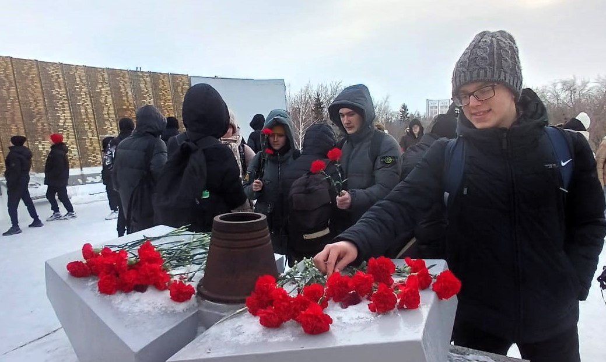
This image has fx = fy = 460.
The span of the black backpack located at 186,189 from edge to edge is 0.29 m.
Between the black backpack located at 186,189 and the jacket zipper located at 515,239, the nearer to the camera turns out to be the jacket zipper.
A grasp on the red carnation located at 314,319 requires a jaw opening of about 0.08 m.
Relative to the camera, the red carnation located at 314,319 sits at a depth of 0.97 m.
